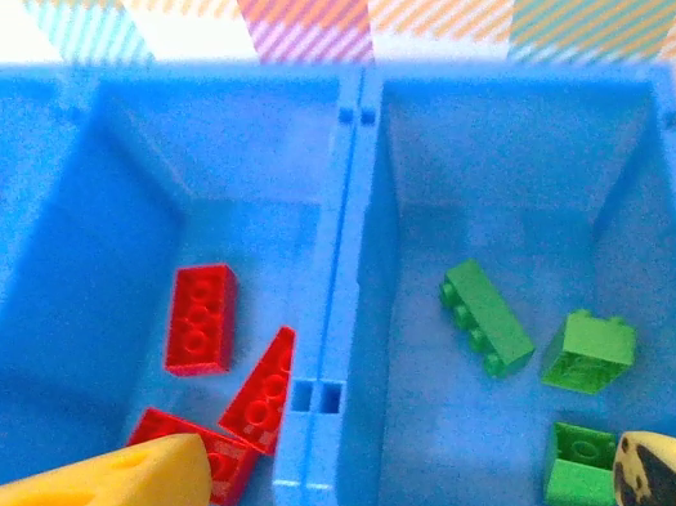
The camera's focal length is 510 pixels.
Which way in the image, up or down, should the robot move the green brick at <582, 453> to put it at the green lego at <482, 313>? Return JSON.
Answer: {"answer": "up"}
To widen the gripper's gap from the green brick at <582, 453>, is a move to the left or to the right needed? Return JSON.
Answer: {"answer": "left"}
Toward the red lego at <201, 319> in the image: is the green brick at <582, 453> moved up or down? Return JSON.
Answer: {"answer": "up"}
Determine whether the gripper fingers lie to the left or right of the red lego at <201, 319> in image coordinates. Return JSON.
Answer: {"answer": "right"}
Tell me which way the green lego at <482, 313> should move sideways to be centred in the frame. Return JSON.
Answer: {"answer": "left"}
